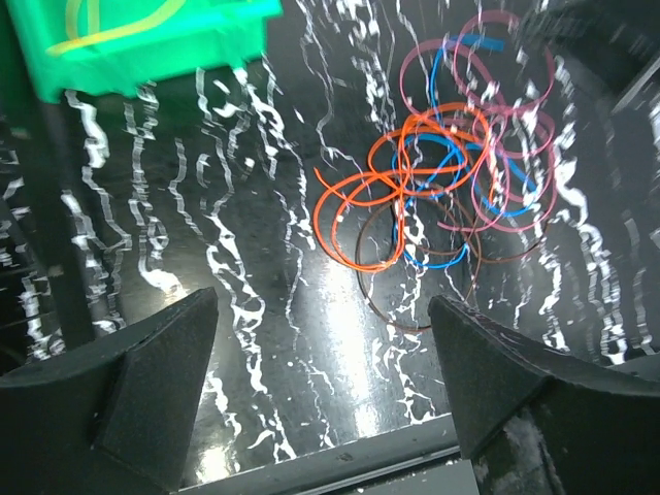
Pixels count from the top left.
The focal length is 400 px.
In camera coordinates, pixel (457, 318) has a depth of 5.0 in.
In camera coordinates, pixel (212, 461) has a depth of 13.2 in.
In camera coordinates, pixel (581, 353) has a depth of 15.4 in.
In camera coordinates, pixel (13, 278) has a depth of 12.3 in.
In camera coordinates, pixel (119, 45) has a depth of 9.9 in.
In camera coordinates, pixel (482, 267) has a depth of 14.8 in.
